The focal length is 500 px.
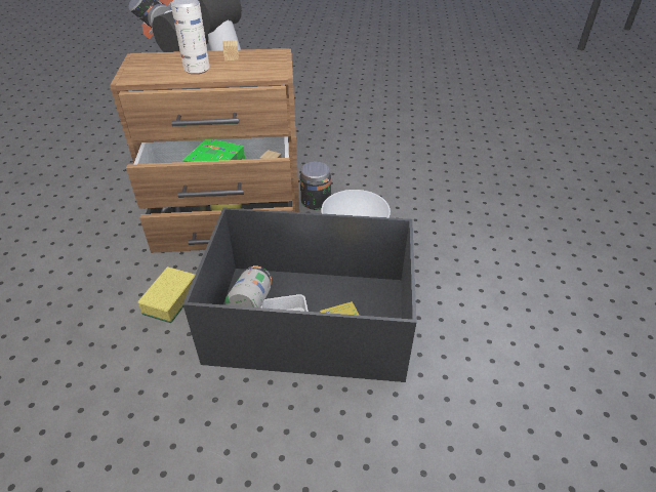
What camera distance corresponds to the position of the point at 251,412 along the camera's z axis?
0.86 metres

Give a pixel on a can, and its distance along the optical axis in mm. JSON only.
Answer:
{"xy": [191, 36], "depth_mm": 970}

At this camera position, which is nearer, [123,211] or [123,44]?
[123,211]

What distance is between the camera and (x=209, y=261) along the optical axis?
3.049 ft

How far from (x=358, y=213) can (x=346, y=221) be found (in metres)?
0.26

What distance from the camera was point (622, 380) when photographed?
0.91m

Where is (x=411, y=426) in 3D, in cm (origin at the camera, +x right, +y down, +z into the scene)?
(14.1, 30.5, 84.4)

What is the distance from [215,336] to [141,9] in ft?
3.61

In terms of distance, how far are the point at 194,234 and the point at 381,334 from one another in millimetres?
508

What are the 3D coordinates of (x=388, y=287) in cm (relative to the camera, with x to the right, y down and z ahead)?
(13.1, 8.9, 107.7)

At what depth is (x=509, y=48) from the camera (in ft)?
6.83

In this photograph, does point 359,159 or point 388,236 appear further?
point 359,159

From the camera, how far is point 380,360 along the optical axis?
870mm

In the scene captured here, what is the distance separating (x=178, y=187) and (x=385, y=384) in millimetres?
577

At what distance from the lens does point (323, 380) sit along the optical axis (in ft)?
2.99

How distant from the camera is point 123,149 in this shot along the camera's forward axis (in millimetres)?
1500

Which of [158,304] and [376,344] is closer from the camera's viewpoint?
[376,344]

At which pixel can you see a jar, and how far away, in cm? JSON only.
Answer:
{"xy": [250, 288], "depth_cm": 93.1}

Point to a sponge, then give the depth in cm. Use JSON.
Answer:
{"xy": [166, 295], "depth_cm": 101.2}

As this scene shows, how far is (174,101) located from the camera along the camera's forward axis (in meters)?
1.00
